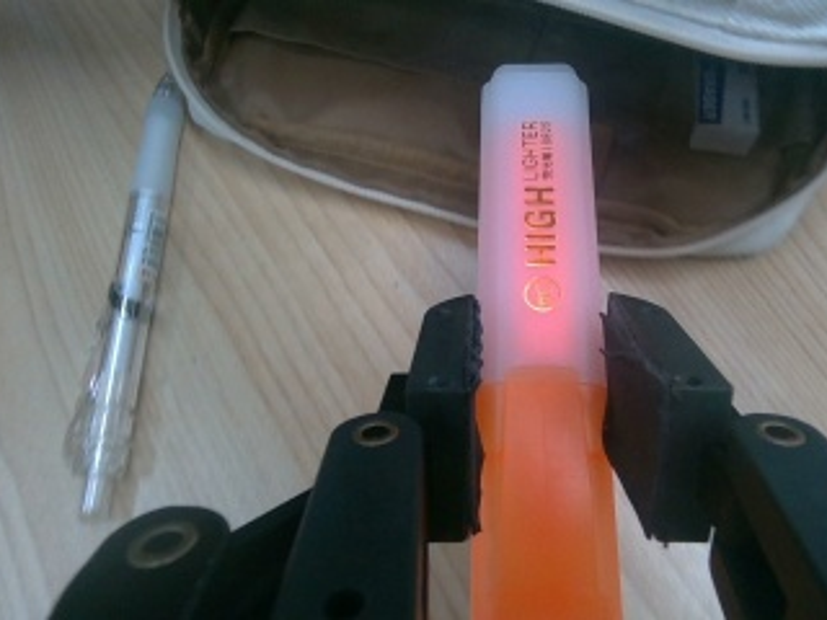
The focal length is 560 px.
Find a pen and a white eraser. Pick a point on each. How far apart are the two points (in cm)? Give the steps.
Pen: at (127, 311), depth ≈ 16.0 cm
White eraser: at (727, 104), depth ≈ 16.4 cm
Offset in the image plane ≈ 18.4 cm
Depth offset = 16.4 − 16.0 = 0.4 cm
Distance = √(offset in the image plane² + depth offset²) = √(18.4² + 0.4²) = 18.4 cm
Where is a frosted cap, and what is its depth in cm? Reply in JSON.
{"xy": [533, 182], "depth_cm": 9.8}
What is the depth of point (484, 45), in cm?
18.3
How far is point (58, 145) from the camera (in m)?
0.196
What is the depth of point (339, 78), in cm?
18.6
